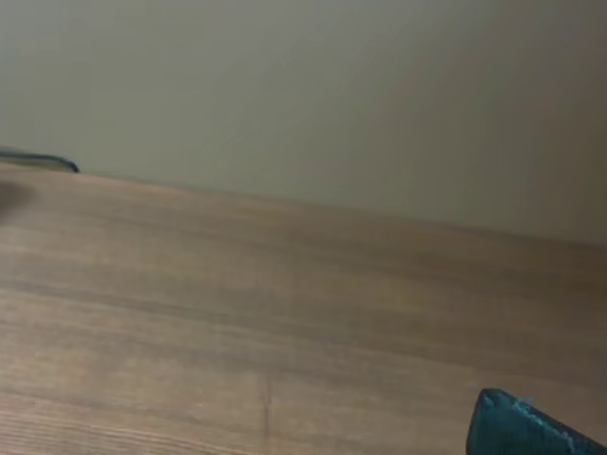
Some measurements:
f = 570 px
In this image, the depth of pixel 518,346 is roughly 19.3 in.
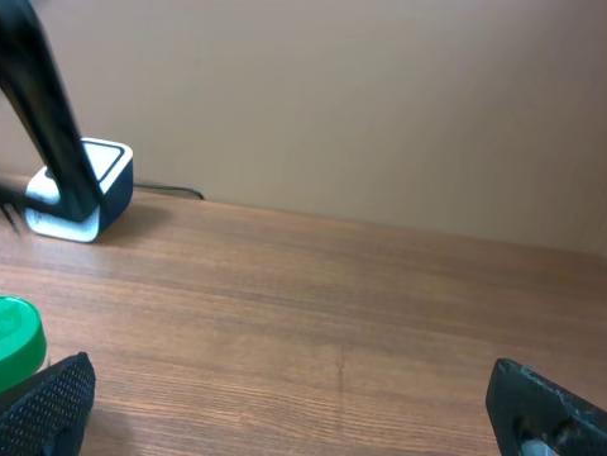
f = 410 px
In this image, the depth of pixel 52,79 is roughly 5.0 in.
